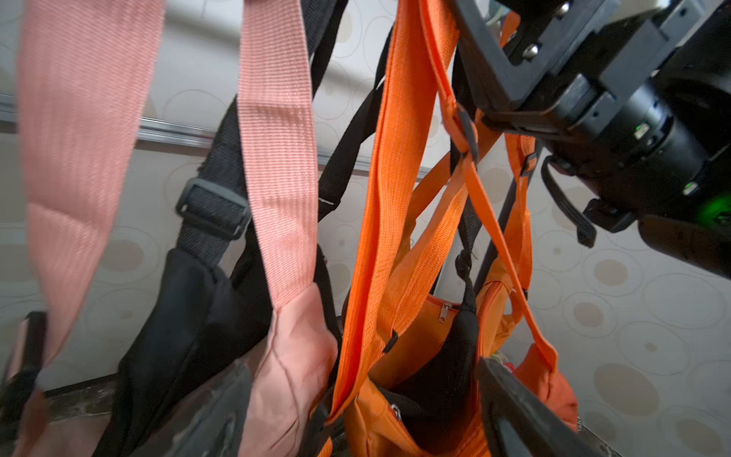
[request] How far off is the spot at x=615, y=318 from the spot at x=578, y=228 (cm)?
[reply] 62.9 cm
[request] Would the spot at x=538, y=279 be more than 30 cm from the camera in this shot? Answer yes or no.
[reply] yes
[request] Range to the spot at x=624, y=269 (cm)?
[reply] 58.8 cm
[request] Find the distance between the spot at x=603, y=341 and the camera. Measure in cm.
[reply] 61.9 cm
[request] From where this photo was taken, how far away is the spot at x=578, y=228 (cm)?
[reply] 19.3 cm
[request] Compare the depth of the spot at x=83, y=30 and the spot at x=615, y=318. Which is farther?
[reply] the spot at x=615, y=318
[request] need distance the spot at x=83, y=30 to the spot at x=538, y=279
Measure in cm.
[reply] 89.7 cm
